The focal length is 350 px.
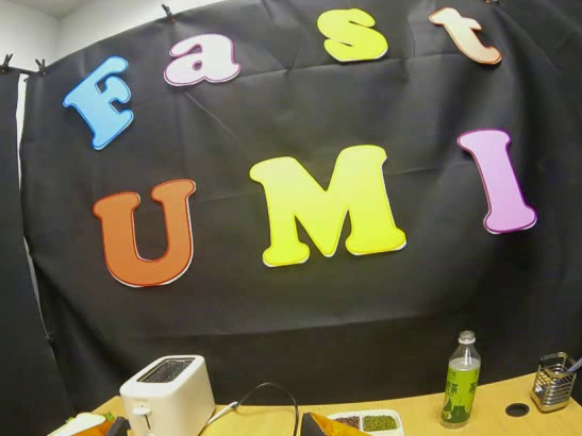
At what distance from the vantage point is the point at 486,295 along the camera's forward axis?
71.3cm

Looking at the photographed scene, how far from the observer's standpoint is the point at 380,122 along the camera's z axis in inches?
31.85

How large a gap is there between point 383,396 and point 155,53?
4.051 feet

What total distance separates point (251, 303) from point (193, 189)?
341 mm

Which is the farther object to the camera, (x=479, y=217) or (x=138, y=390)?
(x=479, y=217)

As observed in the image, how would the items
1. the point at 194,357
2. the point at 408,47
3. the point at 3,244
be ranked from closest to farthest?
the point at 194,357, the point at 3,244, the point at 408,47

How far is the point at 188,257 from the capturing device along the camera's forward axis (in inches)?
30.55

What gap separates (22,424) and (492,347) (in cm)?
129.3

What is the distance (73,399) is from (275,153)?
3.242 ft

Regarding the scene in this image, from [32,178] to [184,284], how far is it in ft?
2.079

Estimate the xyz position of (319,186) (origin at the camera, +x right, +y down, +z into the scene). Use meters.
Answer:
(0.068, -0.084, 0.791)

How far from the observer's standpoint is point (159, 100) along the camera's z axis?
0.845 meters

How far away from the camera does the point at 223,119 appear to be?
82.7 cm

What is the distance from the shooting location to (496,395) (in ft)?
1.684

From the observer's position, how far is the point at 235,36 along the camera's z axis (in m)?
0.869

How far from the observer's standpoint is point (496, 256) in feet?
2.367

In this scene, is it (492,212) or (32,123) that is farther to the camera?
(32,123)

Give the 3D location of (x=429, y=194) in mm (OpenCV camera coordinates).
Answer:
(333, -76, 773)

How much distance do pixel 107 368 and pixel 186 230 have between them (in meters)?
0.494

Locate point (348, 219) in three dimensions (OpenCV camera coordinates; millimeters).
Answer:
(132, 1, 776)

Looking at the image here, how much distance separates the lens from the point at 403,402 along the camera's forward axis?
0.574 metres

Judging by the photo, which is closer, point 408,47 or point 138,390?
point 138,390

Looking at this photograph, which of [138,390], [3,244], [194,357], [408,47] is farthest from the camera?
[408,47]
